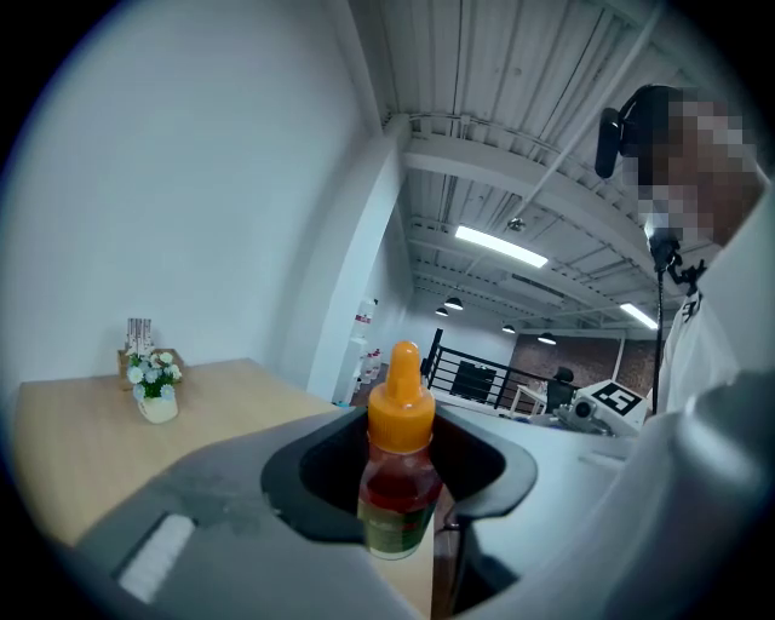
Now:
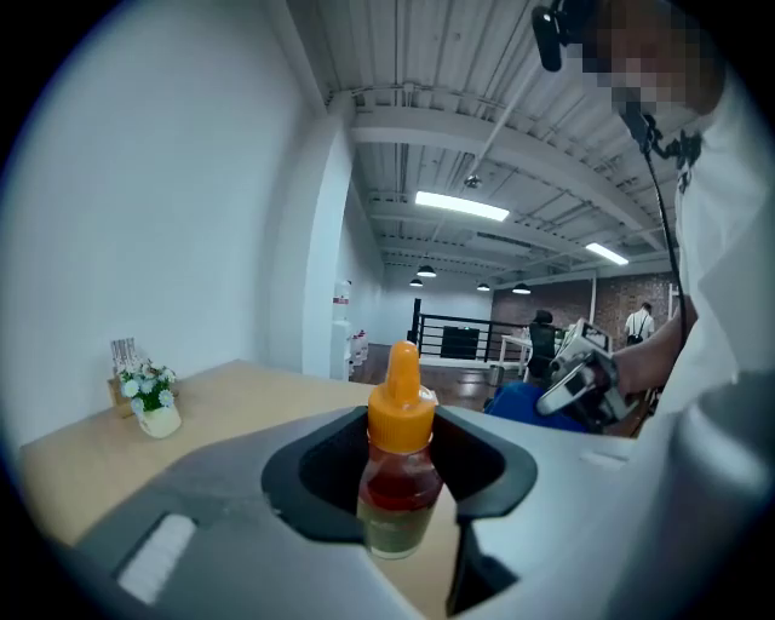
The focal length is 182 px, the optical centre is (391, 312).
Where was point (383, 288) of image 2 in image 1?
[408, 312]
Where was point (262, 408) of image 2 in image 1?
[258, 418]
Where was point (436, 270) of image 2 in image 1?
[464, 303]
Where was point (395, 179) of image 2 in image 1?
[439, 209]
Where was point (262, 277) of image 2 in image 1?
[290, 284]
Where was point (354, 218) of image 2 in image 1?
[392, 240]
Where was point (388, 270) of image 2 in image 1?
[416, 294]
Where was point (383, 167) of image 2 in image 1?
[429, 195]
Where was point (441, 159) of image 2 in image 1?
[488, 196]
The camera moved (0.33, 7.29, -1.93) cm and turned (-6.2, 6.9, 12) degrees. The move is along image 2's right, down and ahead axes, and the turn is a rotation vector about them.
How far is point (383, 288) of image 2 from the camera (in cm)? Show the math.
Match in image 1: (408, 312)
Lens distortion: small
Corrected for the turn = (408, 312) rotated by (6.2, -6.9, -12) degrees = (384, 291)
Disparity in y = 291 − 288 = 3 px, too small to triangulate
Depth ≈ 448.7 cm
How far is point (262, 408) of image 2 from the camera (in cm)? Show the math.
Match in image 1: (258, 418)
Lens distortion: too large to triangulate
Depth ≈ 46.0 cm
